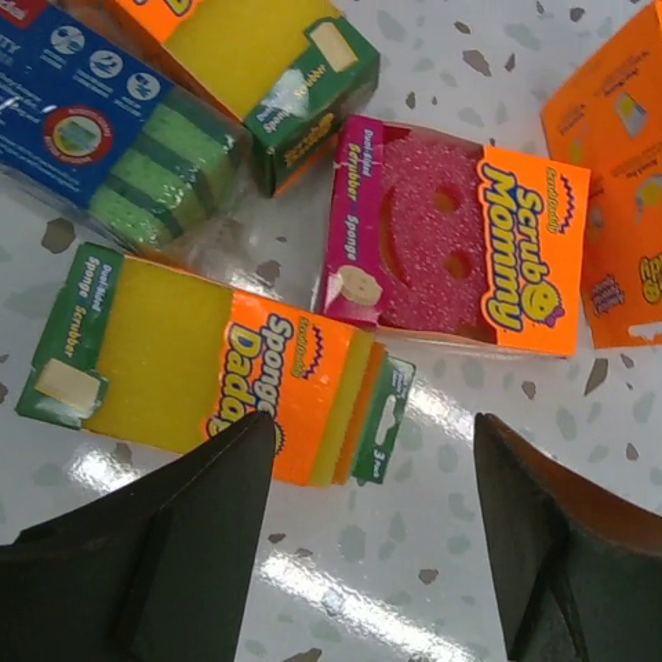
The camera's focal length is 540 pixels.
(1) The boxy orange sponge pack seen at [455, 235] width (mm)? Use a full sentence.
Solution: Width-wise, the boxy orange sponge pack seen at [455, 235] comes in at 131 millimeters.
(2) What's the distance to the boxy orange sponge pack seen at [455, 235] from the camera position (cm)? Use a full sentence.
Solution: The boxy orange sponge pack seen at [455, 235] is at a depth of 26.8 centimeters.
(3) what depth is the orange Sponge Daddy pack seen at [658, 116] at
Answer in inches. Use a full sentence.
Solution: The distance between the lens and the orange Sponge Daddy pack seen at [658, 116] is 9.5 inches.
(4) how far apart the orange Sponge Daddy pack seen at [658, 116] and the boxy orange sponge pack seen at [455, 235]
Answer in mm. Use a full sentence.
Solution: The segment joining the orange Sponge Daddy pack seen at [658, 116] and the boxy orange sponge pack seen at [455, 235] has a length of 105 millimeters.
